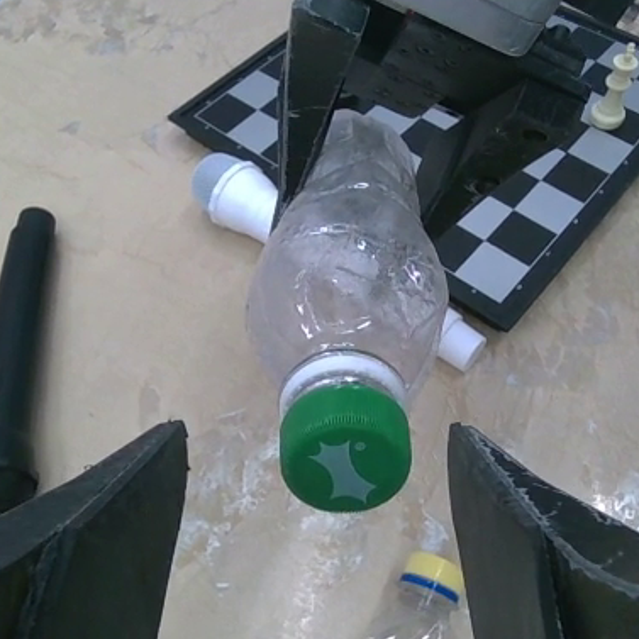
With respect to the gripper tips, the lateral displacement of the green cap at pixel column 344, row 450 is 0.7 cm to the right.
